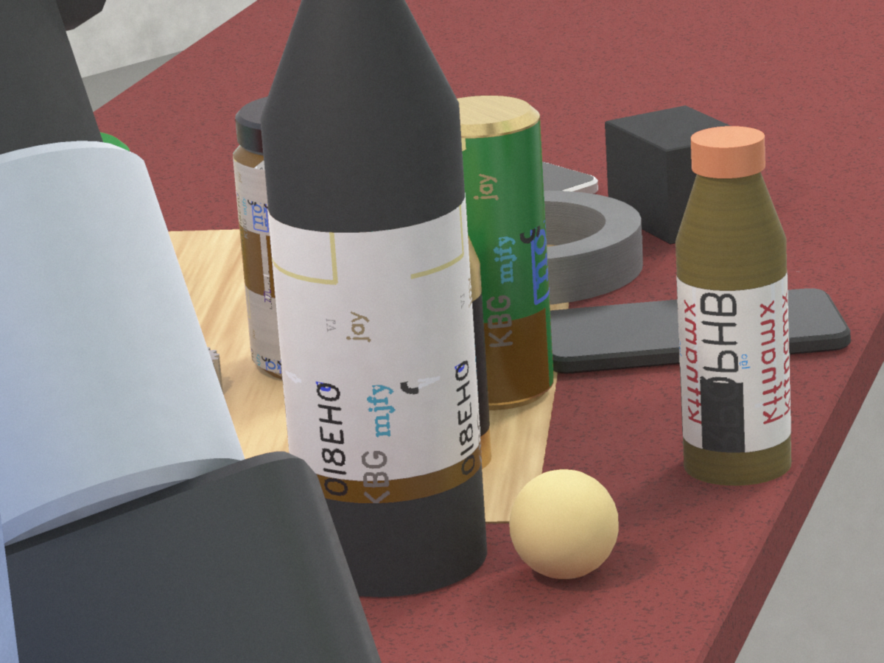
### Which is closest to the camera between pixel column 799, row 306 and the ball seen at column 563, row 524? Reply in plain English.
Comparing how far pixel column 799, row 306 and the ball seen at column 563, row 524 are from the camera, the nearer is the ball seen at column 563, row 524.

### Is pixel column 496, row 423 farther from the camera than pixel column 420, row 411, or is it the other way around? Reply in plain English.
Of pixel column 496, row 423 and pixel column 420, row 411, the more remote from the camera is pixel column 496, row 423.

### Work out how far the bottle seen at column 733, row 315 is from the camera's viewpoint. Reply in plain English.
The depth of the bottle seen at column 733, row 315 is 1.21 m.

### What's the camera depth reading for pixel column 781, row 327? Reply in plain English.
The distance from the camera to pixel column 781, row 327 is 1.22 m.

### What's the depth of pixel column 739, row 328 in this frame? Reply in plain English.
Looking through the camera, pixel column 739, row 328 is about 1.21 m away.

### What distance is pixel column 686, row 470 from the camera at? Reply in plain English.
Pixel column 686, row 470 has a depth from the camera of 1.26 m.

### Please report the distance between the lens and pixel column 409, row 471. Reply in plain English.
Measured from the camera, pixel column 409, row 471 is 1.14 m away.

